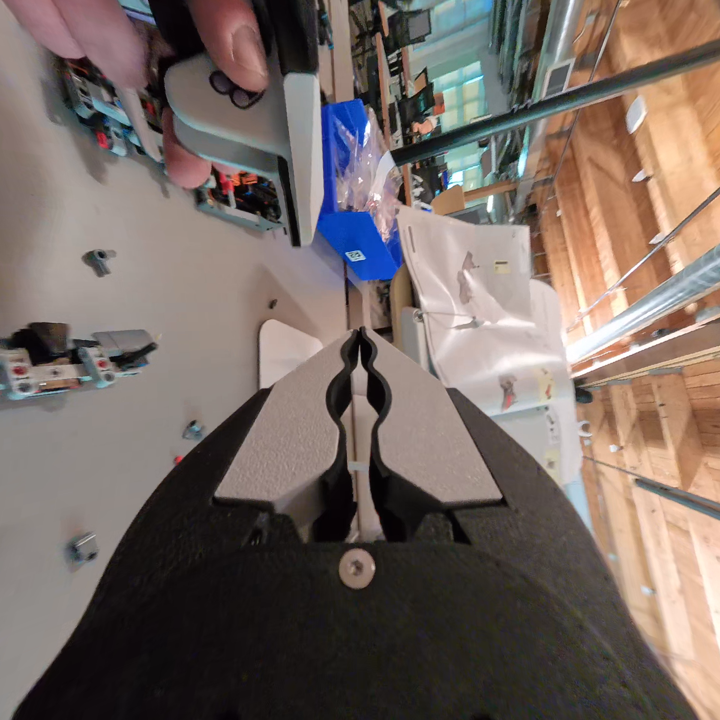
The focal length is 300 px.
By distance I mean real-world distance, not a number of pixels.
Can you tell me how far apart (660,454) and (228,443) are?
611.8cm

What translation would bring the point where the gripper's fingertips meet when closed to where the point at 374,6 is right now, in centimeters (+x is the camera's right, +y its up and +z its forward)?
(15.3, 364.5, 297.2)

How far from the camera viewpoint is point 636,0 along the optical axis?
3.376m

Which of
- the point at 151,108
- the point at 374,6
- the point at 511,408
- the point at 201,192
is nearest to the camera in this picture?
the point at 151,108

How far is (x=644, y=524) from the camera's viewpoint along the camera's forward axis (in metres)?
4.507

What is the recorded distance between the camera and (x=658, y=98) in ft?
10.239

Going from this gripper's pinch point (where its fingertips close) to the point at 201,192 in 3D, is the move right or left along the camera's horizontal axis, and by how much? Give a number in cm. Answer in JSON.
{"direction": "left", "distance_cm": 14.7}

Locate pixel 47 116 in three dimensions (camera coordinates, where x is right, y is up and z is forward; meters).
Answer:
(-0.185, 0.144, 0.179)

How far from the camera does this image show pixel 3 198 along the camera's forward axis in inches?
6.18

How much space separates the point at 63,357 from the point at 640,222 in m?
5.776

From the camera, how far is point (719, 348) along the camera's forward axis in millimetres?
2583

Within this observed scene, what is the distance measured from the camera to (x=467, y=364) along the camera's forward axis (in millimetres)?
313

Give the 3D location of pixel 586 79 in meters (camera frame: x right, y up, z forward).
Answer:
(3.421, 4.237, 4.566)

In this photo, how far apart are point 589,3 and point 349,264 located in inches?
253.71

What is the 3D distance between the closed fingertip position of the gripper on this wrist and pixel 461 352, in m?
0.197

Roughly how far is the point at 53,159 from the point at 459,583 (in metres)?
0.283

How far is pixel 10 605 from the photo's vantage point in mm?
143

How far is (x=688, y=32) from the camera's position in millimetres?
2968

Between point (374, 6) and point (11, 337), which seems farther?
point (374, 6)

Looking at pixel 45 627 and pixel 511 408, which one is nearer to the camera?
pixel 45 627

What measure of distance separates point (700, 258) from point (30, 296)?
3336mm

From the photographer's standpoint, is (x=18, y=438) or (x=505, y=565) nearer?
(x=505, y=565)

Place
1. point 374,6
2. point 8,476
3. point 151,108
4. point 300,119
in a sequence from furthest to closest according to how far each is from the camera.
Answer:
1. point 374,6
2. point 151,108
3. point 8,476
4. point 300,119

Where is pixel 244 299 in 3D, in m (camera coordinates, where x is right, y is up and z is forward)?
(-0.125, 0.066, 0.329)

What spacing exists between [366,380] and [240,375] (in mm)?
376

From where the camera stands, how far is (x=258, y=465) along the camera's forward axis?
71 millimetres

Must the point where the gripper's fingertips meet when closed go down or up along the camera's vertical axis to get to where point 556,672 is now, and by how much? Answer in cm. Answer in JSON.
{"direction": "down", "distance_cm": 5.6}
